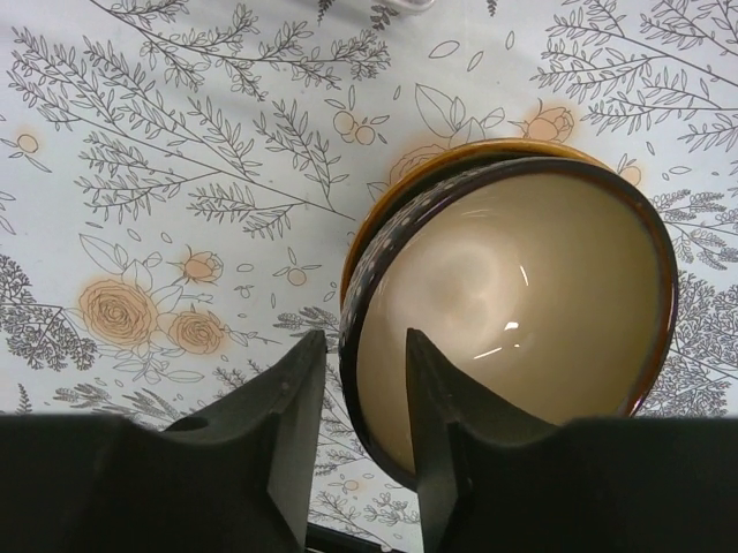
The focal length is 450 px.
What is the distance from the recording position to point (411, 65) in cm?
18.3

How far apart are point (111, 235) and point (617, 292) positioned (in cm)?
22.1

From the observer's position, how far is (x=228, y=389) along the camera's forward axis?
255 millimetres

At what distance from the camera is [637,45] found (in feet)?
0.58

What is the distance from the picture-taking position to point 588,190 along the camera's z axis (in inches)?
5.54

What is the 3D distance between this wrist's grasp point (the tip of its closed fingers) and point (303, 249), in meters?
0.08

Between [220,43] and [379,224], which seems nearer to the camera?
[379,224]

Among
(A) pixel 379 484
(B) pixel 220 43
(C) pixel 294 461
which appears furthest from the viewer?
(A) pixel 379 484

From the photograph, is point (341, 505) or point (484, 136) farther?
point (341, 505)

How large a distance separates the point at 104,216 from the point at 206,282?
5.6cm

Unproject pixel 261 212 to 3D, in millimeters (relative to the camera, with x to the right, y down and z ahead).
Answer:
(-50, -32, 210)

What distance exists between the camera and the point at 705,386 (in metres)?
0.25

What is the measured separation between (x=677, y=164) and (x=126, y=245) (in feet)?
0.84

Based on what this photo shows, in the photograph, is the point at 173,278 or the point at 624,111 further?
the point at 173,278

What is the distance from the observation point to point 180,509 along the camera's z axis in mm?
41

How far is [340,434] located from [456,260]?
14.2 centimetres

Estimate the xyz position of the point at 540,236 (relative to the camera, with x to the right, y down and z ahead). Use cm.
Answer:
(6.4, -1.7, 16.8)

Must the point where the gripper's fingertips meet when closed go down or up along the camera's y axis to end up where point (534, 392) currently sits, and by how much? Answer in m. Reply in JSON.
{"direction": "down", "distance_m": 0.025}

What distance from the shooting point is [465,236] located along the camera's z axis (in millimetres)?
178

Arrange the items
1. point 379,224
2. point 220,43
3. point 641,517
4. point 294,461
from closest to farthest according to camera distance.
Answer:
point 641,517
point 294,461
point 379,224
point 220,43

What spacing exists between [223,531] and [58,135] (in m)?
0.21

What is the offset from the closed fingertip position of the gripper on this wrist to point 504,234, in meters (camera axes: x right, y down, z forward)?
(0.053, -0.037, 0.025)

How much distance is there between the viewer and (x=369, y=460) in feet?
0.91

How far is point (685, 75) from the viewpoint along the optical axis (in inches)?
7.19

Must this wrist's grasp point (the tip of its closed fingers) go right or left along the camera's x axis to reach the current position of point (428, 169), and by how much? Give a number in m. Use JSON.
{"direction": "right", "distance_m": 0.020}

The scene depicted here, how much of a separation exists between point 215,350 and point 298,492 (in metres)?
0.17

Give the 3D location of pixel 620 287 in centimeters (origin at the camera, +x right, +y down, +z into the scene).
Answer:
(8.9, 0.2, 15.8)
